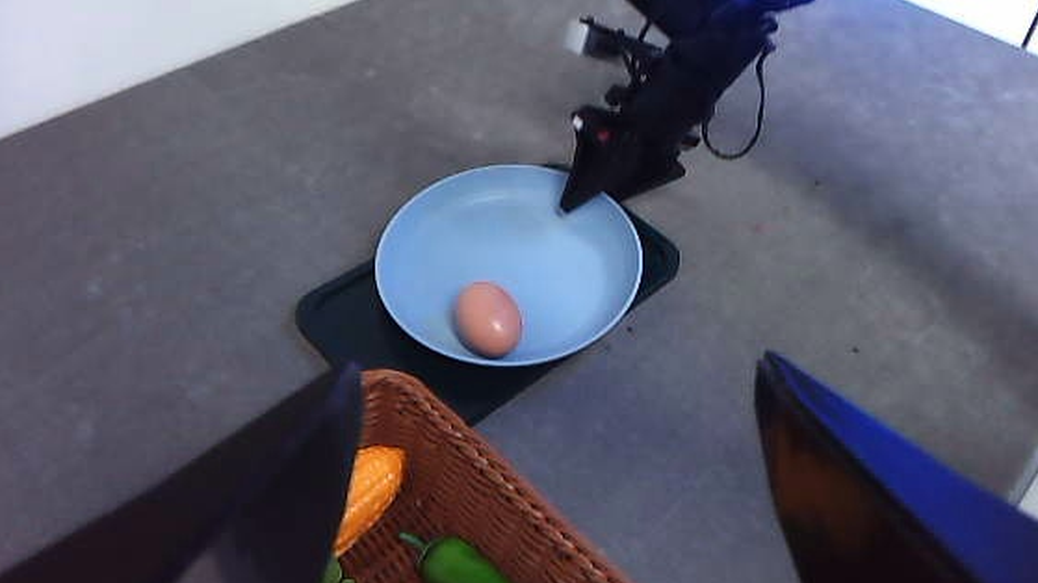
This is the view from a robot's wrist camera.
Side to side, the width of the egg at pixel (487, 314) is about 4.6 cm.
In this photo, of the egg at pixel (487, 314) and the wicker basket at pixel (463, 491), the one closer to the camera is the wicker basket.
